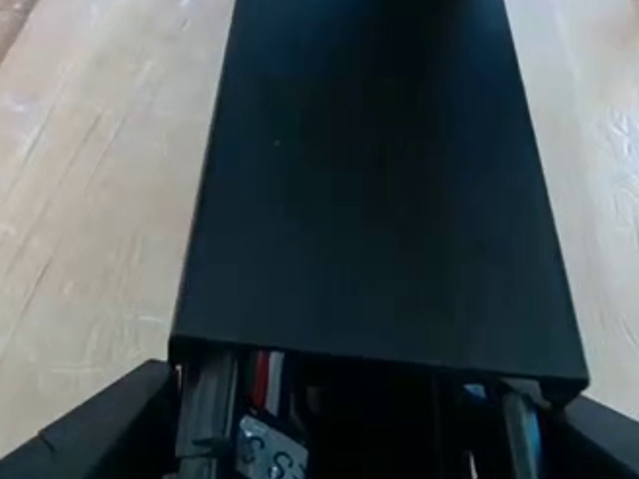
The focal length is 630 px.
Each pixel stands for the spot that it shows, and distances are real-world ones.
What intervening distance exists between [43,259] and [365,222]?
74 millimetres

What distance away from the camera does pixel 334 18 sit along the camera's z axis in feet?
0.392

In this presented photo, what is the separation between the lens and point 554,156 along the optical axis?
0.170m

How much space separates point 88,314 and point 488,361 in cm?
7.8

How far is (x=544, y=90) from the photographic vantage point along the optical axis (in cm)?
18.6

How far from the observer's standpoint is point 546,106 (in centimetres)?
18.2

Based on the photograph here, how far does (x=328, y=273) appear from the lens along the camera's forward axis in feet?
0.286

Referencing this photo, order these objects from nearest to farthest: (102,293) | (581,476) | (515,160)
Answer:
(581,476) → (515,160) → (102,293)

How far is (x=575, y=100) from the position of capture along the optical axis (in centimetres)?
18.5

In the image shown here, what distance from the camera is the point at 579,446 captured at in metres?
0.074

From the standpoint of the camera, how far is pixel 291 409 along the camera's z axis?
0.282ft

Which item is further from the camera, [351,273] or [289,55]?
[289,55]

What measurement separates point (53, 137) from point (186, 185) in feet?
0.115

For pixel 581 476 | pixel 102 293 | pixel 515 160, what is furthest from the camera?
pixel 102 293

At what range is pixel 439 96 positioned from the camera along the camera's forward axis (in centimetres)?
11.1

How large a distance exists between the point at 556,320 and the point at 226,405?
0.046 m

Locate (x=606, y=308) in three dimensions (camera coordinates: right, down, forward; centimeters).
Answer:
(6.3, 1.6, 14.4)

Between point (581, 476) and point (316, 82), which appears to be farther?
point (316, 82)

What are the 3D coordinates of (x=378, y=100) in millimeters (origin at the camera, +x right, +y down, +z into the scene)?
(10, -23, 108)

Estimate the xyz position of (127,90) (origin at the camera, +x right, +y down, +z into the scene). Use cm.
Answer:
(-4.9, -3.8, 16.1)

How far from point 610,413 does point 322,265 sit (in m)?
0.042

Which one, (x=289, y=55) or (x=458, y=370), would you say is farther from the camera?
(x=289, y=55)

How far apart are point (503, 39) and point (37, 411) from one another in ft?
0.362
